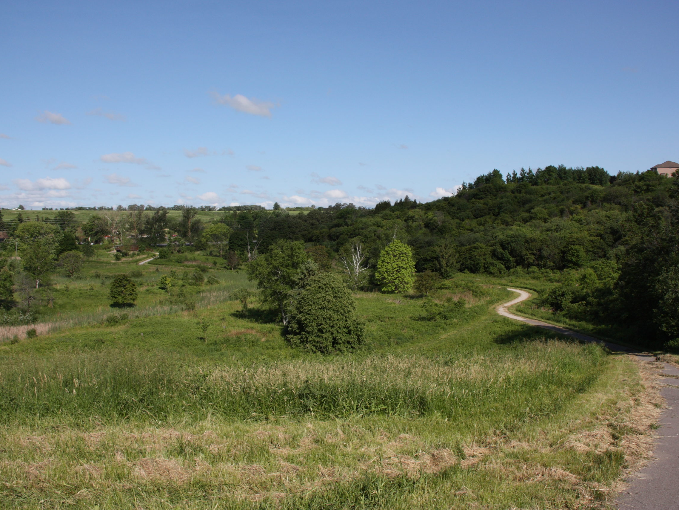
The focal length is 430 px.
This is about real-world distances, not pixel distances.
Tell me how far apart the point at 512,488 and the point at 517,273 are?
187 feet

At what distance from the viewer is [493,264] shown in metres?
58.9

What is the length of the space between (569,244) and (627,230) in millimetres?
38740

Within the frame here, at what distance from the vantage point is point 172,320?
101 ft

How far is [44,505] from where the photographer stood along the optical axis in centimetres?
433

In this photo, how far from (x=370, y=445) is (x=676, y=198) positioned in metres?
20.3

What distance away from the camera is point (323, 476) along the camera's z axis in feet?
16.0

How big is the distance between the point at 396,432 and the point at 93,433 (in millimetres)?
4331

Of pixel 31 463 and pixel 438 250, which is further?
pixel 438 250

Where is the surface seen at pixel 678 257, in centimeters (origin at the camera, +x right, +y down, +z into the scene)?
(1423, 12, 1744)

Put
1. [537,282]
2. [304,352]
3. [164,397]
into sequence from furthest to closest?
[537,282] → [304,352] → [164,397]

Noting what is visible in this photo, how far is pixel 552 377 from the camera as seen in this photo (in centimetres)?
964

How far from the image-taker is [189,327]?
28.4 meters

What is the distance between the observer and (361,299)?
42.9m

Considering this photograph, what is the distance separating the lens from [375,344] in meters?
24.2

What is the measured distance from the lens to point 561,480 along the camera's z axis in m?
4.73

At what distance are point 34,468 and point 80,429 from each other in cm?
163

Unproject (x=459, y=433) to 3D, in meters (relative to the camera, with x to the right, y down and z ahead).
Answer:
(1.78, 2.65, 6.27)

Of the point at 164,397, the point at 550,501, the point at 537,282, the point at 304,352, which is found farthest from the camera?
the point at 537,282

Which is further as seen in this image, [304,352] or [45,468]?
[304,352]

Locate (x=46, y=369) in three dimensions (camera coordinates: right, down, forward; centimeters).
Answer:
(-568, 223, 855)

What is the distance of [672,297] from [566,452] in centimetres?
1422
